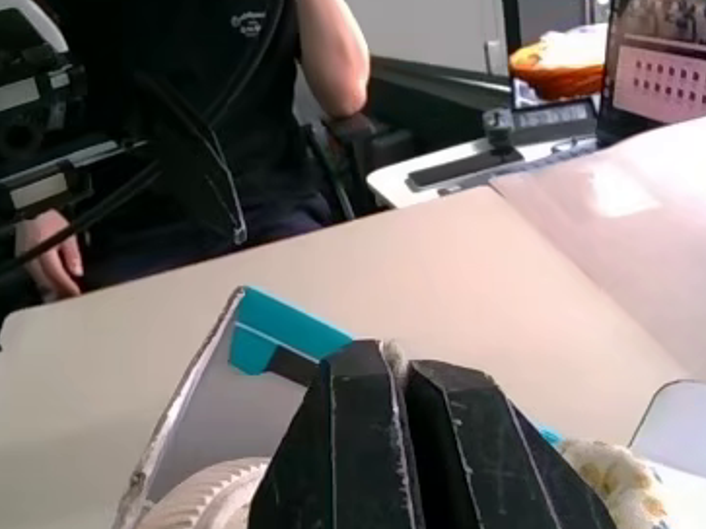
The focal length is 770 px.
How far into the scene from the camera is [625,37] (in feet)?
3.142

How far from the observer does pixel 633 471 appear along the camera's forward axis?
15.1 cm

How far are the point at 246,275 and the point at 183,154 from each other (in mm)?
350

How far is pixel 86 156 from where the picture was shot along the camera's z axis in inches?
9.35

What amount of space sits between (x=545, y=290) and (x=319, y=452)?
429 millimetres

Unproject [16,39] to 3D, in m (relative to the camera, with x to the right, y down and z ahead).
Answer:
(-0.100, -0.067, 0.235)

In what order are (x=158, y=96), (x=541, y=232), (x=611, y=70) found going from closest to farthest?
1. (x=158, y=96)
2. (x=541, y=232)
3. (x=611, y=70)

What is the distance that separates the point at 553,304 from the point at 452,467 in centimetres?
40.9

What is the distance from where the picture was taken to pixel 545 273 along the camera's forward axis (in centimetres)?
50.0

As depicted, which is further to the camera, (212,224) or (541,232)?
(541,232)

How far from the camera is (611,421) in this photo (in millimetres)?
355

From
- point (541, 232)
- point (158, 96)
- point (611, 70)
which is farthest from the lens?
point (611, 70)

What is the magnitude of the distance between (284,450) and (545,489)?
2.4 cm

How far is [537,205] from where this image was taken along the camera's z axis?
1.975ft

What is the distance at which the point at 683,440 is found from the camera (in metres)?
0.285

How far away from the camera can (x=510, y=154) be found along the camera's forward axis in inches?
38.68

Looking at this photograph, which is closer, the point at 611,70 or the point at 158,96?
the point at 158,96

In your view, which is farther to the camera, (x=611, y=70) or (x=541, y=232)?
(x=611, y=70)

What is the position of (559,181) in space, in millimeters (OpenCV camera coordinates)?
(167, -66, 635)

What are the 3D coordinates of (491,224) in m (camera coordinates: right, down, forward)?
(0.104, -0.030, 0.588)

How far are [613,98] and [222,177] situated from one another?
2.724 feet

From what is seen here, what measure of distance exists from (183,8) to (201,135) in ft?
2.612

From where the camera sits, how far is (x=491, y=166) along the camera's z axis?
96.1cm
